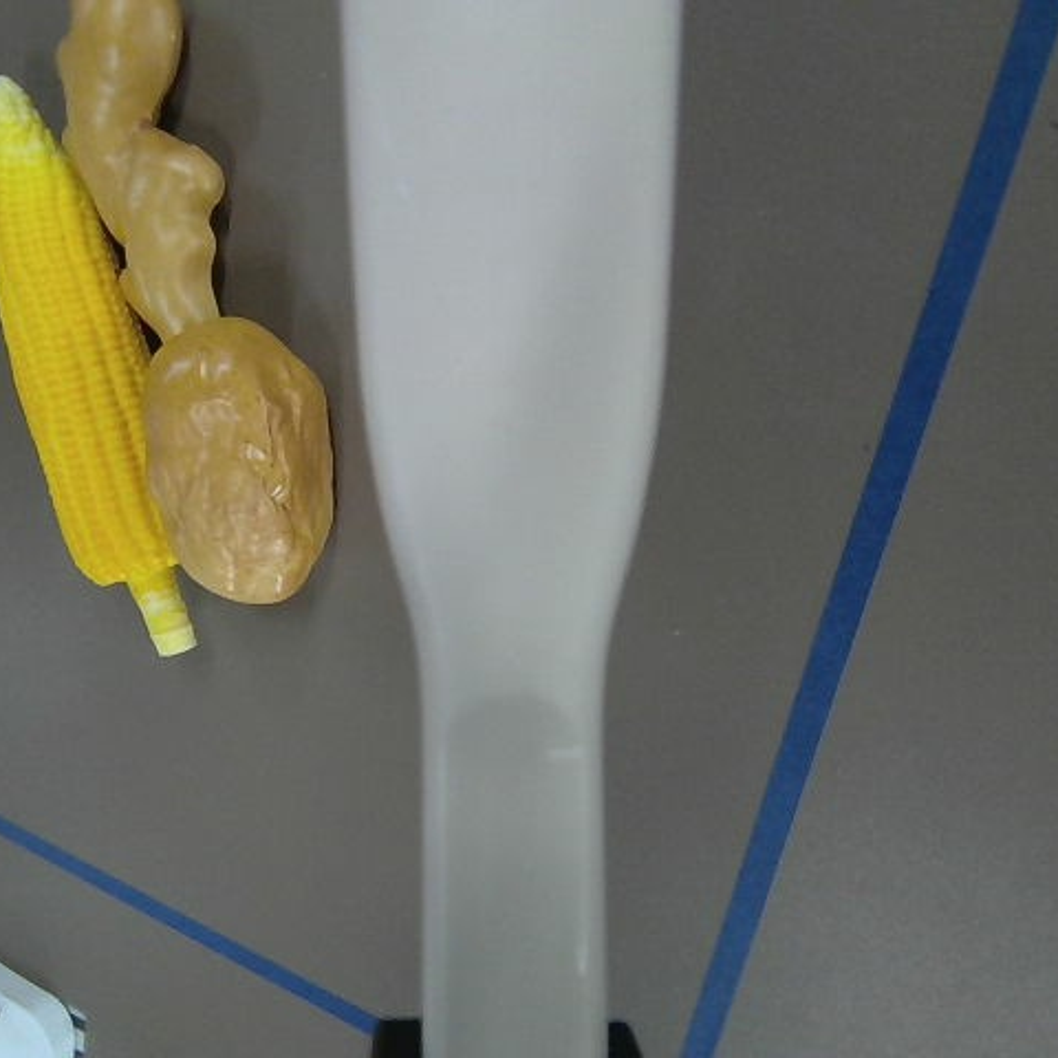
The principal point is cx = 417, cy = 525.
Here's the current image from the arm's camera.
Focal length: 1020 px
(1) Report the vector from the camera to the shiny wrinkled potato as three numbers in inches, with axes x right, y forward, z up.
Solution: (-2.2, 12.2, 1.4)
